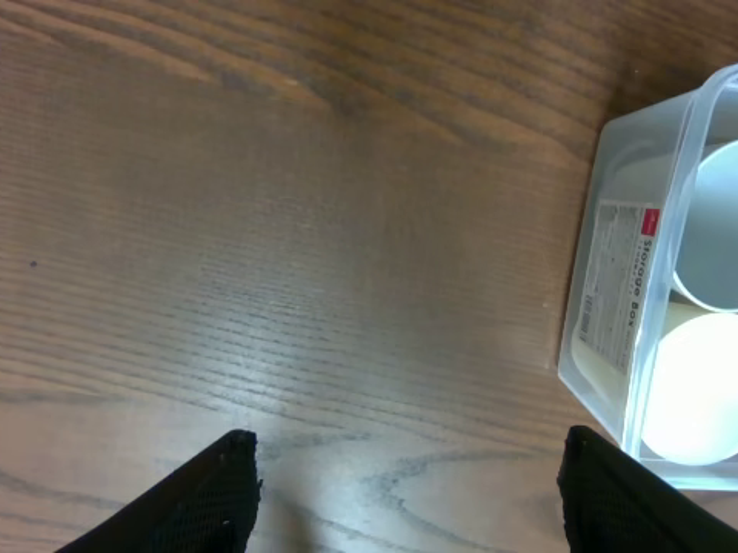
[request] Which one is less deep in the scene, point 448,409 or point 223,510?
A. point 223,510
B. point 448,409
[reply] A
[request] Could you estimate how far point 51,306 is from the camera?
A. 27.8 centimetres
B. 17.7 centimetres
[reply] A
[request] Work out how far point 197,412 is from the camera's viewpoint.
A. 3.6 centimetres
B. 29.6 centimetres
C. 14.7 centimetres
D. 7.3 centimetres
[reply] B
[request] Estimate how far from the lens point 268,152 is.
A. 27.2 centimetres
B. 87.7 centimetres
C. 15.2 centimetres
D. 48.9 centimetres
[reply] A
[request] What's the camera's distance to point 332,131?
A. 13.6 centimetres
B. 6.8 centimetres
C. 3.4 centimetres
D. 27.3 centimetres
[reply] D
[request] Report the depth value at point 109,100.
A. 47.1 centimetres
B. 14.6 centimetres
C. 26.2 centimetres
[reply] C
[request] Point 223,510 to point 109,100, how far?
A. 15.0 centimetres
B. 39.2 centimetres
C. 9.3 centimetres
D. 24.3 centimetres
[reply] D
